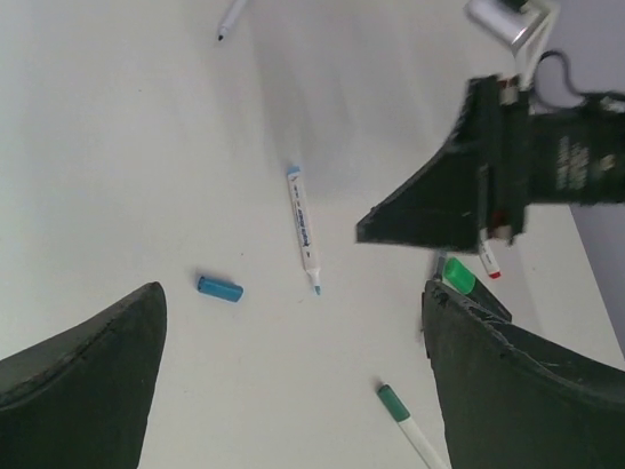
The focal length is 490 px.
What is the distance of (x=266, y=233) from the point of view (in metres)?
0.394

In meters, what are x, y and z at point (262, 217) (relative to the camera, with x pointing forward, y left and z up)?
(0.396, 0.041, 0.013)

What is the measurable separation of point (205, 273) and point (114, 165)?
0.098 meters

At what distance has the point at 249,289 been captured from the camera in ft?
1.204

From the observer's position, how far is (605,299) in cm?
77.4

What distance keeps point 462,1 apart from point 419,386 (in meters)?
0.627

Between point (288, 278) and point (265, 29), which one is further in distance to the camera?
point (265, 29)

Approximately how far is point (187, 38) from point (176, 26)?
0.013 m

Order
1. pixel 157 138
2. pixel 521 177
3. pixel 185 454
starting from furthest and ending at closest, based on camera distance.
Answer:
pixel 157 138 > pixel 185 454 > pixel 521 177

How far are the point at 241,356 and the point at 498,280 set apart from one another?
1.152ft

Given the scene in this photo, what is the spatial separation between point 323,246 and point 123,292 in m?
0.176

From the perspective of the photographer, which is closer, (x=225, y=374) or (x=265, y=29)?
(x=225, y=374)

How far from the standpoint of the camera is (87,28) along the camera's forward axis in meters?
0.358

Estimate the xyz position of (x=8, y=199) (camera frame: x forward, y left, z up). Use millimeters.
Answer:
(287, 182, 21)

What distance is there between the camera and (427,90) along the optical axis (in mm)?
622

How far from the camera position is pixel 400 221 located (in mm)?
314

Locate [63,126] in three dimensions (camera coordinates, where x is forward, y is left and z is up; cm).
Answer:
(32.3, 16.7, 7.2)

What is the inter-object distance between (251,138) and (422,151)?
0.231 m

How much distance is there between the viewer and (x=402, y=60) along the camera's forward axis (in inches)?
24.10

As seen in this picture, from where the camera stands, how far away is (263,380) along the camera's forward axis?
0.349m

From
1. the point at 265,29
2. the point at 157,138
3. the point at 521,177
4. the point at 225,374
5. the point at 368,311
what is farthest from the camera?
the point at 265,29

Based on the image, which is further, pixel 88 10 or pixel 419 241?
pixel 88 10

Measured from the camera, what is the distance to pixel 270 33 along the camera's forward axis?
1.572ft
